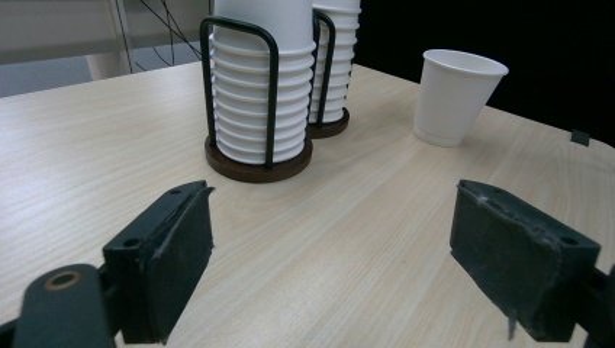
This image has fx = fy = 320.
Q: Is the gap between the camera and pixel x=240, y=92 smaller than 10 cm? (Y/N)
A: N
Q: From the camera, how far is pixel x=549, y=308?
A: around 6.4 cm
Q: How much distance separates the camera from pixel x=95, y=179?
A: around 26.5 cm
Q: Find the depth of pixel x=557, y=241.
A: around 6.2 cm
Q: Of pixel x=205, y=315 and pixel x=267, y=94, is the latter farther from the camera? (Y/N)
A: Y
